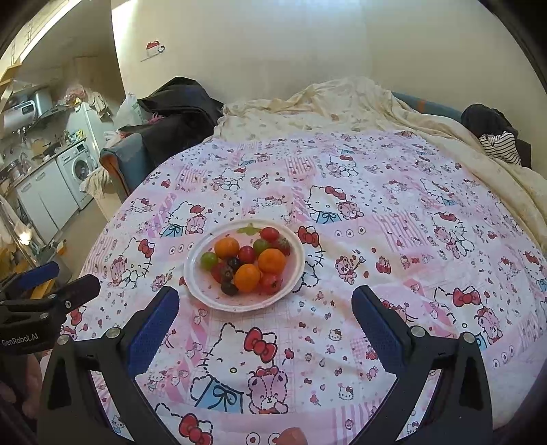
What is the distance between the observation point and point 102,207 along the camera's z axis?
0.838 meters

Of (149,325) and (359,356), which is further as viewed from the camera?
(359,356)

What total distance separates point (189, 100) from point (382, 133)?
3.573ft

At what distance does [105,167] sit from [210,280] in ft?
1.642

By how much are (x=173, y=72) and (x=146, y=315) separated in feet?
5.785

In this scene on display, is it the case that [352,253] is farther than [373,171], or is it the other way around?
[373,171]

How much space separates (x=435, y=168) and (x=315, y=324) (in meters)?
0.636

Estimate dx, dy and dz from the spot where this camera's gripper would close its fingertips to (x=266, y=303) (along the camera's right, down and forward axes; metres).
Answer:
(0.000, 0.064, 0.139)

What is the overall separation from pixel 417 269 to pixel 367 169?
350 millimetres

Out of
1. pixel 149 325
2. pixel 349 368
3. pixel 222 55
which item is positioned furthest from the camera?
pixel 222 55

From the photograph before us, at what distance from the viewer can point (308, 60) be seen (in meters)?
1.204

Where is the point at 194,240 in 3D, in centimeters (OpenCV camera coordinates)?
(-13.8, 2.5, 39.4)

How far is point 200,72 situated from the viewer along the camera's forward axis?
121.6cm

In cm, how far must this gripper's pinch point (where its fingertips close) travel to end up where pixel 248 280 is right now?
17.4

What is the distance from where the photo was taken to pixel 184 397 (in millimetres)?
165

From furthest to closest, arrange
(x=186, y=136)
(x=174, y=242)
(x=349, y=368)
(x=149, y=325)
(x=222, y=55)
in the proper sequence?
(x=222, y=55) → (x=186, y=136) → (x=174, y=242) → (x=349, y=368) → (x=149, y=325)

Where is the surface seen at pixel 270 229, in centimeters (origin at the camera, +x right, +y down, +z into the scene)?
(1.0, 0.3, 37.5)

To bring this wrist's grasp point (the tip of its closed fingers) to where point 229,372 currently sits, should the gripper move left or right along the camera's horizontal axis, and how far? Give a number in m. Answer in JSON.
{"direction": "left", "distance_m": 0.043}

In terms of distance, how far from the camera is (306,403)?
0.161 metres

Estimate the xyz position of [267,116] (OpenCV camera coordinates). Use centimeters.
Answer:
(1.8, -70.0, 120.7)

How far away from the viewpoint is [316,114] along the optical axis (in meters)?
1.160

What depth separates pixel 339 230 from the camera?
366 millimetres

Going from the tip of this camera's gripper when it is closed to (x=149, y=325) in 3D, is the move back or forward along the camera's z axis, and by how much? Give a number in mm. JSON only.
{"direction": "back", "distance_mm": 53}

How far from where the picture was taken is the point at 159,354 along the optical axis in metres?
0.224

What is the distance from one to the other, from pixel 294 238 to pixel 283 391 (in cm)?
24.2

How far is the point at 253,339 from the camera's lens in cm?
24.8

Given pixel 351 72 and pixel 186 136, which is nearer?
pixel 186 136
